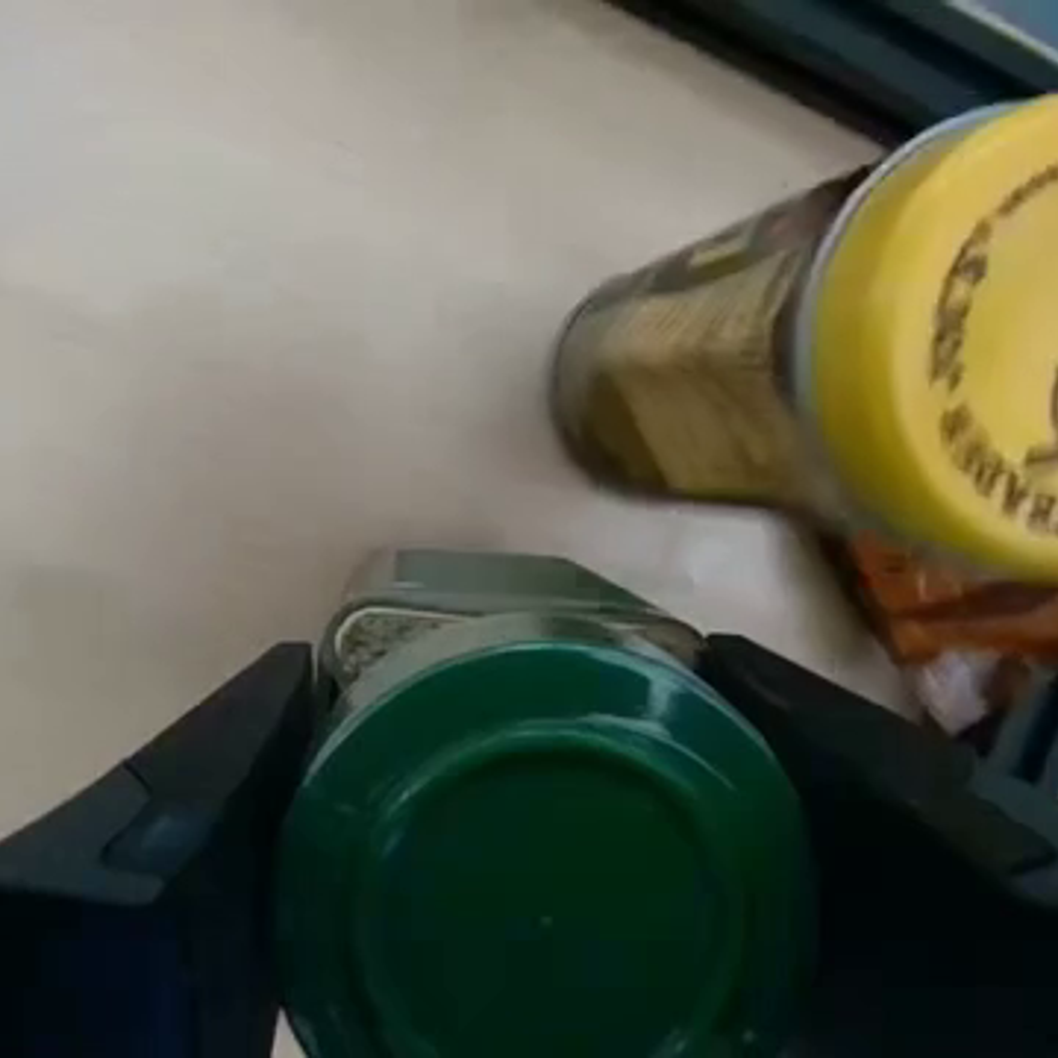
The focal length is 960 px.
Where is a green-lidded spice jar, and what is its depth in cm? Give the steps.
Pixel: (545, 865)
Endpoints: (292, 803), (800, 803)
Apparent size = 800 - 292 = 508 px
Actual size: about 3.9 cm
Distance = focal length * actual size / apparent size = 960 * 3.9 / 508 = 7.4 cm
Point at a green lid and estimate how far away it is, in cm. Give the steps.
Pixel: (351, 880)
Endpoints: (283, 836), (803, 836)
Apparent size = 803 - 283 = 520 px
Actual size: about 4.0 cm
Distance = focal length * actual size / apparent size = 960 * 4.0 / 520 = 7.4 cm
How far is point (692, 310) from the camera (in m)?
0.139
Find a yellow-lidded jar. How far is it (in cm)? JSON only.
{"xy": [1000, 324], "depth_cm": 9.3}
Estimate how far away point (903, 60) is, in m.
0.187
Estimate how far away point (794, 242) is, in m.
0.116
